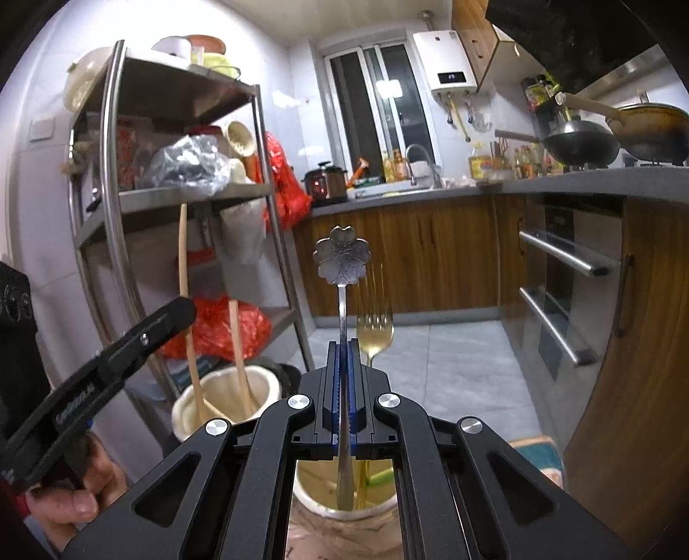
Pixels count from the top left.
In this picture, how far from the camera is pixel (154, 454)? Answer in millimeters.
593 mm.

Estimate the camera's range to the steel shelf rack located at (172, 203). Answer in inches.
17.7 in.

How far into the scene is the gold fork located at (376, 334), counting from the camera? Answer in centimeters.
17.9 cm.

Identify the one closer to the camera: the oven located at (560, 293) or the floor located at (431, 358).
The oven.

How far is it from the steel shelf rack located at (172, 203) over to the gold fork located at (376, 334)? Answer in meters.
0.509 m.

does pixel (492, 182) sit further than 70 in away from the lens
Nope.

